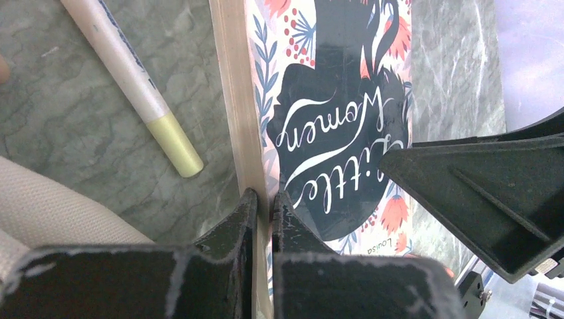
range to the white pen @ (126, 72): 11.1 cm
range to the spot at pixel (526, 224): 12.0 cm
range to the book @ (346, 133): 15.8 cm
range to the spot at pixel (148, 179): 13.0 cm
